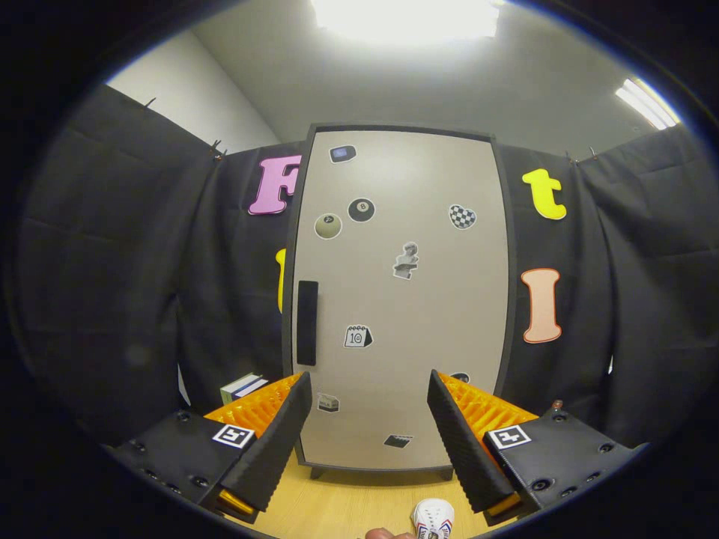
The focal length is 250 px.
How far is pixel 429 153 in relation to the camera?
15.94 inches

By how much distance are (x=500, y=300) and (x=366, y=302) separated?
0.744 feet

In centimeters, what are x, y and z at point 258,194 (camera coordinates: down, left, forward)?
(-36.6, 43.0, 93.6)

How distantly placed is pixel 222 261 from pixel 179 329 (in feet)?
1.344

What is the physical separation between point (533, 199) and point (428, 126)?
0.666m

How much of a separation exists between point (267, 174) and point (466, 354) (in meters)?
1.048

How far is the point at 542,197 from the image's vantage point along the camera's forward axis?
2.523 ft

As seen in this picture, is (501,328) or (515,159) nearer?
(501,328)

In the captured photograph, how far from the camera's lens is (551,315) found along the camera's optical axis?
69.2 centimetres

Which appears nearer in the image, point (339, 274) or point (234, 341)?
point (339, 274)

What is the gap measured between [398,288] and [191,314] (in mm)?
922

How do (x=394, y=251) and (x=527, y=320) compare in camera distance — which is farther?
(x=527, y=320)

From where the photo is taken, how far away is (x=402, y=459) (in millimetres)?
355

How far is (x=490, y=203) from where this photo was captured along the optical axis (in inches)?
15.03

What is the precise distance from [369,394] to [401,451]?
18.6cm

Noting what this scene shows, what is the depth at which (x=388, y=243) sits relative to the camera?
1.284 ft

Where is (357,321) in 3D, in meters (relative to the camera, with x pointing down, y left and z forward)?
(0.095, 0.004, 0.383)

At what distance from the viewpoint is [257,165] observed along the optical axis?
3.191 ft

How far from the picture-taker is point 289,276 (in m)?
0.395

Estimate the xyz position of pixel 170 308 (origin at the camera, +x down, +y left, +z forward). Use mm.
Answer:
(176, 824, 816)

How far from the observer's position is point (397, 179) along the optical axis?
0.404m
